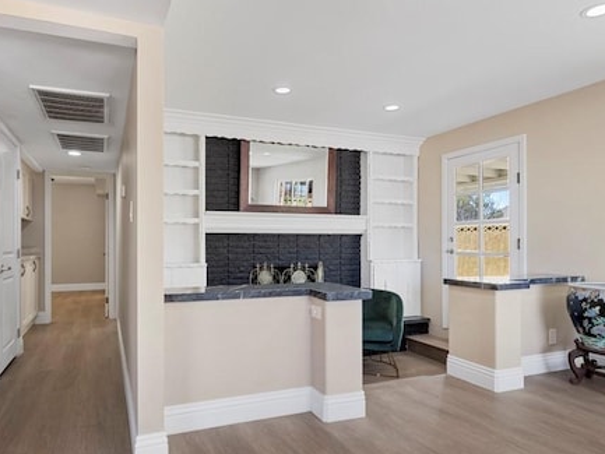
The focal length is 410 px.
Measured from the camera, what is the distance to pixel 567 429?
252cm

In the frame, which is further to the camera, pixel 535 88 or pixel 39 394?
pixel 535 88

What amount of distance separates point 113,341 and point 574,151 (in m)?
4.80

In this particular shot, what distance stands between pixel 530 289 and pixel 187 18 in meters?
3.29

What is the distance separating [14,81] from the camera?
2.41 m

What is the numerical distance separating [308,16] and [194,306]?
1.75 m

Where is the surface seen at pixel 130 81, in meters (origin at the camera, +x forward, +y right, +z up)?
(2.49, -1.08, 0.90)

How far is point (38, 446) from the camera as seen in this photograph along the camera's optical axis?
2030 mm

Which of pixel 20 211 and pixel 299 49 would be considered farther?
pixel 20 211

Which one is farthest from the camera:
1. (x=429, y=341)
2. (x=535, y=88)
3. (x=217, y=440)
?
(x=429, y=341)

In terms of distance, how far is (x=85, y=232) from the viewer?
332 inches

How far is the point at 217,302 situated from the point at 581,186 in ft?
10.4

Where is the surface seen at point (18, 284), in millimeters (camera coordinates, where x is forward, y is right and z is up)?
(3870, -2898, -585)

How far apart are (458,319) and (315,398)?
1.56m

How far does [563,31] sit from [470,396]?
244 centimetres

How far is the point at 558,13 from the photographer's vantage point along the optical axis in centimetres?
245

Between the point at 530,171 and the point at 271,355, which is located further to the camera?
the point at 530,171

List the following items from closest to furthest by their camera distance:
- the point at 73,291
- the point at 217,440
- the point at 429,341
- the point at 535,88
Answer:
the point at 217,440 → the point at 535,88 → the point at 429,341 → the point at 73,291

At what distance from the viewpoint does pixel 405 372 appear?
380 centimetres

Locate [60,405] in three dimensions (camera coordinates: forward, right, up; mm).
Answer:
(2576, -1645, -1217)

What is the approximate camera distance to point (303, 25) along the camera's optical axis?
2.41 m

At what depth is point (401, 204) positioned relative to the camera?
5172 millimetres

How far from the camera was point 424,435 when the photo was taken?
2381mm
